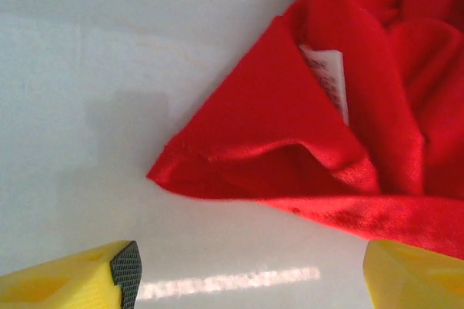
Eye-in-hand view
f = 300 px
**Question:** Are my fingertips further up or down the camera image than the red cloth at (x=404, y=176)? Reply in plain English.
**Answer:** The fingertips are further down in the camera image.

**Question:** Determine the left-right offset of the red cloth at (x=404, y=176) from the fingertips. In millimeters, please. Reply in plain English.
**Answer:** The horizontal offset in the image from the tool tip to the red cloth at (x=404, y=176) is 61 mm to the right.

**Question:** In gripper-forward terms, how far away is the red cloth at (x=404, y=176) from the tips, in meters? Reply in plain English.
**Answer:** Looking down the gripper's axis, the fingertips are behind the red cloth at (x=404, y=176) by 0.033 m.

